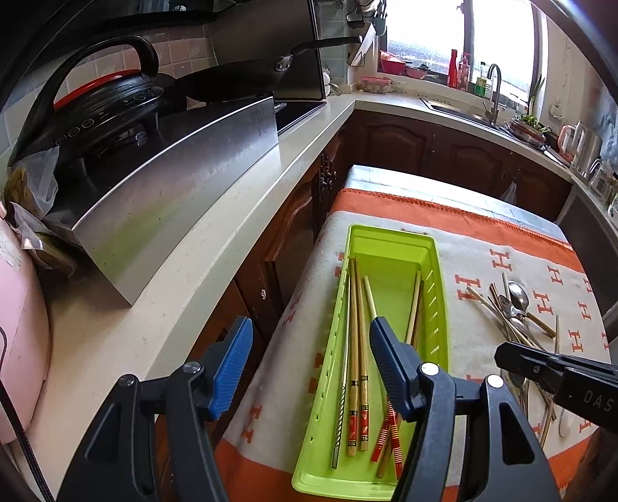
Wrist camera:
**Which is the closer of the two, the point at (425,190) or the sink seen at (464,108)?**
The point at (425,190).

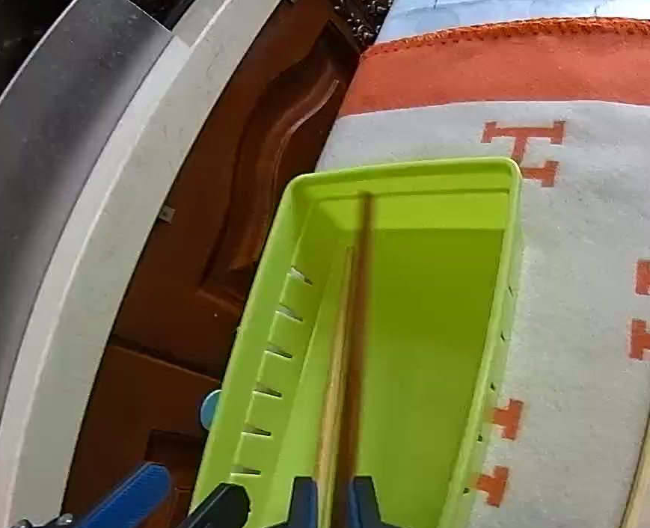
**Which is the closer of the two, the point at (146,347) or the lime green tray seen at (507,275)?**
The lime green tray seen at (507,275).

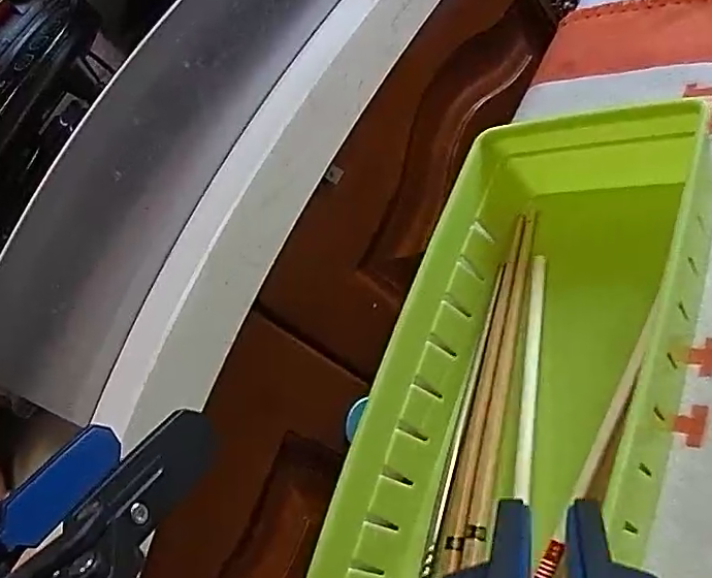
**Which is the closer of the two, the lime-green slotted tray seen at (594,128) or the point at (370,60)?**
The lime-green slotted tray seen at (594,128).

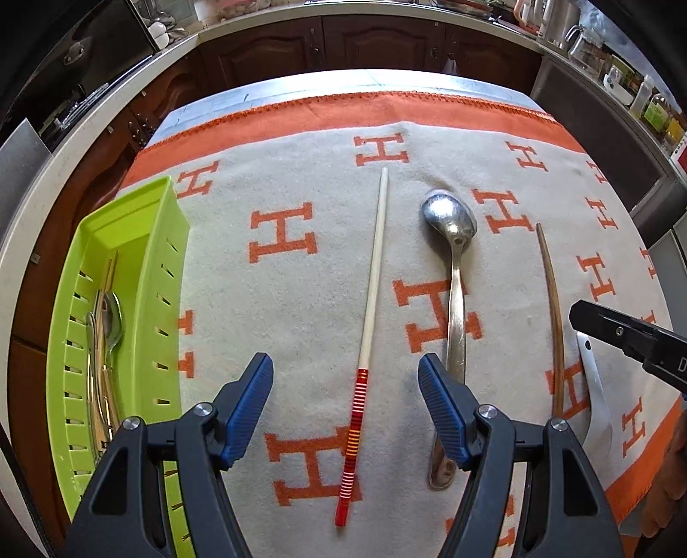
**Which is the closer of the two, the metal spoon seen at (455,283) or the lime green slotted tray seen at (142,241)?**
The metal spoon.

